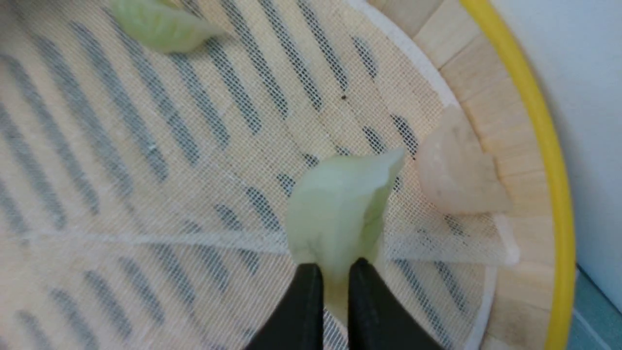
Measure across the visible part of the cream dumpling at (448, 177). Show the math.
Actual size ≈ 3.0 cm
Endpoints: (424, 193), (486, 153)
Size in the image = √((486 - 424)² + (193 - 153)²) = 74 px
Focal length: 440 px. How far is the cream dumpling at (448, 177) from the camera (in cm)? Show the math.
Depth = focal length · actual size / size in the image = 440 · 3.0 / 74 = 17.8 cm
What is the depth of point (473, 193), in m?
0.182
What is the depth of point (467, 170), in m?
0.182
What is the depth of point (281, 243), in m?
0.173
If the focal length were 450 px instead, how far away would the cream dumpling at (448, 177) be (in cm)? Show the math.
Depth = focal length · actual size / size in the image = 450 · 3.0 / 74 = 18.2 cm
